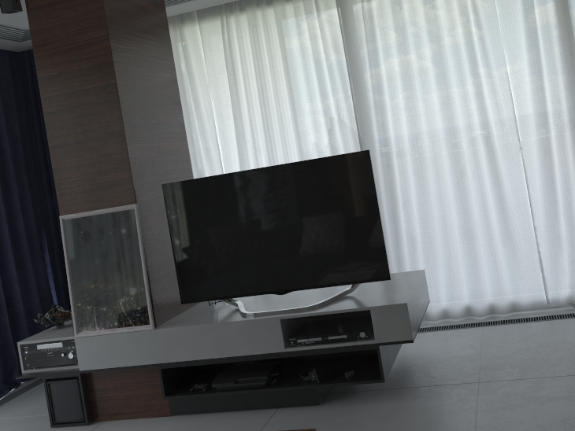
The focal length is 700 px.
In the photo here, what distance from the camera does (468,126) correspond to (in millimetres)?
4771

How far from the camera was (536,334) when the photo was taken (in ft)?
14.1

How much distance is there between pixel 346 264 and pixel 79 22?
2.03 metres

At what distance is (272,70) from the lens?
516 cm

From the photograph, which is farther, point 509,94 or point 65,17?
point 509,94

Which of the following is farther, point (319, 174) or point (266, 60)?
point (266, 60)

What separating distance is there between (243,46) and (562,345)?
120 inches

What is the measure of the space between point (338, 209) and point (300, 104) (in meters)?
1.61

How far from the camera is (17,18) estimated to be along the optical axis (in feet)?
15.3

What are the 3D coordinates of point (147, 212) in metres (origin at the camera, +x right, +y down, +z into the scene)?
(-0.80, -0.02, 4.05)

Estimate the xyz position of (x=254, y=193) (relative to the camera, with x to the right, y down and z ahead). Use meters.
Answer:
(-0.18, -0.13, 3.88)

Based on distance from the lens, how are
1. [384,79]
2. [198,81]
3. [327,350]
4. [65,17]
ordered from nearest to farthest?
[327,350] < [65,17] < [384,79] < [198,81]

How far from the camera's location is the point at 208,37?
5295mm

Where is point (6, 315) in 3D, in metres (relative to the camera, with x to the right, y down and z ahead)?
(-2.03, 0.72, 5.21)

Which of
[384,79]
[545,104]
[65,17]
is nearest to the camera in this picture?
[65,17]

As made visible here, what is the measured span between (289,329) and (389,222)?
1494 millimetres

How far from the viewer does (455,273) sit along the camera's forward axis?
492 cm

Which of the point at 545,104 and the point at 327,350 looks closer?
the point at 327,350

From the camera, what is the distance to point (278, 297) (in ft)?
13.9

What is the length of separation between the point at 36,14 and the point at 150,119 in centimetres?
87

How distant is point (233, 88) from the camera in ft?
17.1

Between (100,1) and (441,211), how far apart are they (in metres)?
2.65

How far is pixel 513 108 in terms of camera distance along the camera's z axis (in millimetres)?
4670
